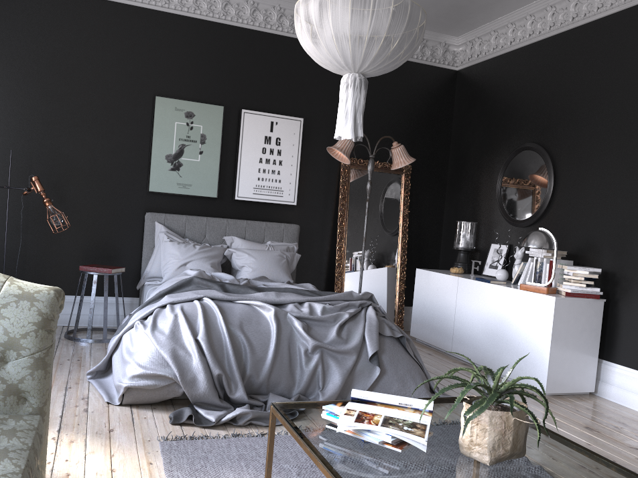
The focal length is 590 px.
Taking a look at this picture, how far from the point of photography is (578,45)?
19.5ft

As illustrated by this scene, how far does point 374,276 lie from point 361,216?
0.79 meters

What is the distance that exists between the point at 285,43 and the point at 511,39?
2625 mm

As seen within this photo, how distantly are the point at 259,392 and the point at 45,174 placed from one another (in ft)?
12.0

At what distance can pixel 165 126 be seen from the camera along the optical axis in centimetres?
665

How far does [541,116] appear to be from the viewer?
6.35 metres

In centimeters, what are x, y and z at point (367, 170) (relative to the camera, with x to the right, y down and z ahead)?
(62, -87, 755)

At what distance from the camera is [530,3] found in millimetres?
6469

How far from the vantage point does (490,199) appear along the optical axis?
23.2ft

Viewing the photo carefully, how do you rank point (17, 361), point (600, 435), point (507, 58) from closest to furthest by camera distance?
point (17, 361) < point (600, 435) < point (507, 58)

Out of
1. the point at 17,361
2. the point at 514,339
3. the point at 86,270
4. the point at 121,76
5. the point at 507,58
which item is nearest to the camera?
the point at 17,361

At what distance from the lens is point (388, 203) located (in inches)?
301

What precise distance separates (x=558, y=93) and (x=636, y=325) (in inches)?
98.8

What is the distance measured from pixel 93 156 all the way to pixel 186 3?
199 centimetres

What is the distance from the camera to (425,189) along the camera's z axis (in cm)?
790

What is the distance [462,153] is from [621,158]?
2569 mm

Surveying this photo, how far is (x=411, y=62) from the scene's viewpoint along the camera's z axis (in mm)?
7721

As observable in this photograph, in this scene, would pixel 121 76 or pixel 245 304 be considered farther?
pixel 121 76

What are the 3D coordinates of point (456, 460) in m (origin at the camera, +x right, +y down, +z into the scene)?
(0.48, 0.77, 2.06)

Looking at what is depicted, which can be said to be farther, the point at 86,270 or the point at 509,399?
the point at 86,270

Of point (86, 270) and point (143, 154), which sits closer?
point (86, 270)

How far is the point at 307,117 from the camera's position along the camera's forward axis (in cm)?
728

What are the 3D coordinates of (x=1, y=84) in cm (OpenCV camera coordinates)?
(-324, -158, 613)
